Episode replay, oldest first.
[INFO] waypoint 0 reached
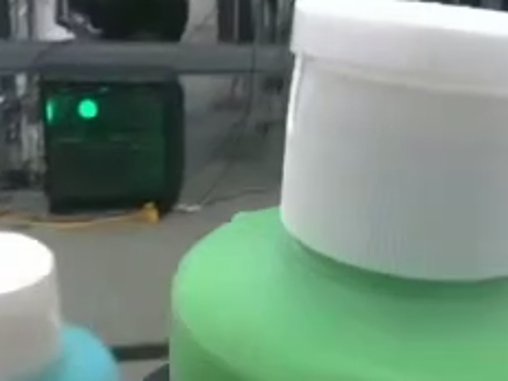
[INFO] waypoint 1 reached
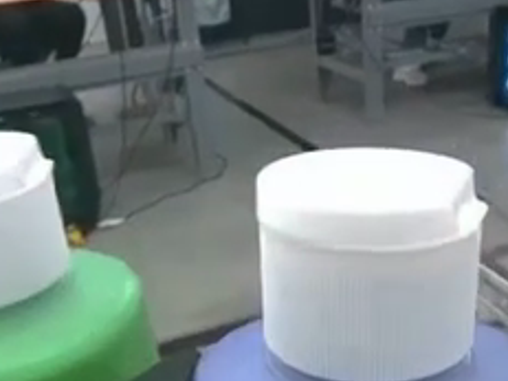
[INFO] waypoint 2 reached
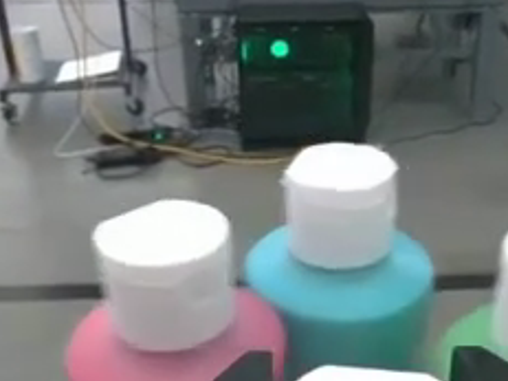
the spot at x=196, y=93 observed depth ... 10 ft
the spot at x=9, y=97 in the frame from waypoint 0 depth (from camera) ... 9 ft
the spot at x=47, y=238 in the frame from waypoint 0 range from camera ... 8 ft
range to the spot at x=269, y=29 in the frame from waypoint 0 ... 10 ft
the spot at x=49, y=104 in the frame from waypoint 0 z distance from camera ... 8 ft
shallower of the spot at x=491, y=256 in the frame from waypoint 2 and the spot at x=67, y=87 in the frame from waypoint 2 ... the spot at x=491, y=256 in the frame from waypoint 2
